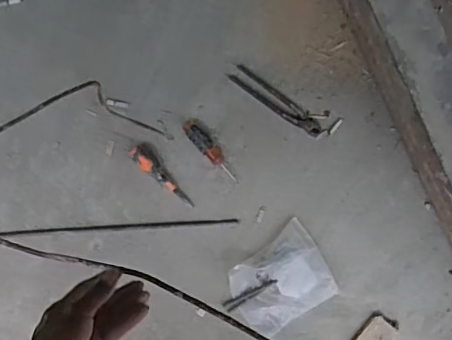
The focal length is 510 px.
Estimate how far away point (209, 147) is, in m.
1.022
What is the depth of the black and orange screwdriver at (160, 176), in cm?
101.9
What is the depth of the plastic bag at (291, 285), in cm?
103.8
